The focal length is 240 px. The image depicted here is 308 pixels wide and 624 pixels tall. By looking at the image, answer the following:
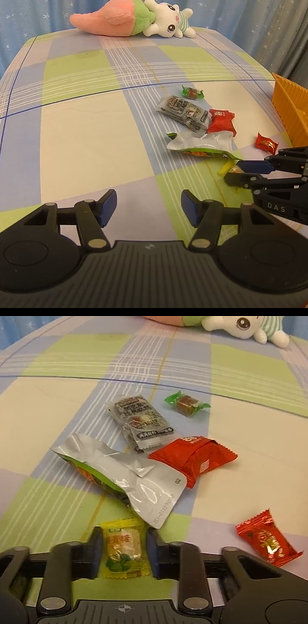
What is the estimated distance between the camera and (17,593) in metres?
0.061

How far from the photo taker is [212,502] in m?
0.194

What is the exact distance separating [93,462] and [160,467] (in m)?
0.052

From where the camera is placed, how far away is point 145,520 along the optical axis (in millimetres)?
163

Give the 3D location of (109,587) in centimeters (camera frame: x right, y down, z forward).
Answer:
(-2.7, 7.5, 14.3)

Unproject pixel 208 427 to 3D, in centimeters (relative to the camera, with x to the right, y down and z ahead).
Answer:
(5.8, -4.4, 25.1)

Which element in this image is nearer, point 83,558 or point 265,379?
point 83,558

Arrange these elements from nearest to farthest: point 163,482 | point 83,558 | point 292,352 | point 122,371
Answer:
1. point 83,558
2. point 163,482
3. point 122,371
4. point 292,352

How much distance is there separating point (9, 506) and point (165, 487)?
0.440ft

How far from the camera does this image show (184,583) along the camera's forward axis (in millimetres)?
67

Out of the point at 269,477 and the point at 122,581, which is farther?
the point at 269,477

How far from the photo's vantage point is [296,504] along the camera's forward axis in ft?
0.632

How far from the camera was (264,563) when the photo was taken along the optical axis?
0.254ft

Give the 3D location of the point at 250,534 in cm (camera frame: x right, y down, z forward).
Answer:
(7.2, 4.6, 16.5)

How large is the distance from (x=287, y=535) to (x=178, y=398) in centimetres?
17.7

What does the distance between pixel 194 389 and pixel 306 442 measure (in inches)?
6.03

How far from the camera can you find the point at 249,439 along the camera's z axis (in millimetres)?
242

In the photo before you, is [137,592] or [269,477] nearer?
[137,592]

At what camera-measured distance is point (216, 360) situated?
35.4 cm

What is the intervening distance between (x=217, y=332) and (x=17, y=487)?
1.554 ft

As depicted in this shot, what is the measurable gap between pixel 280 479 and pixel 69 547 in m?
0.197

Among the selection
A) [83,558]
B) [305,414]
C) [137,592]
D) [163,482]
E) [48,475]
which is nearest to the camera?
[83,558]

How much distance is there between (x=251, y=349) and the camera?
0.400 m
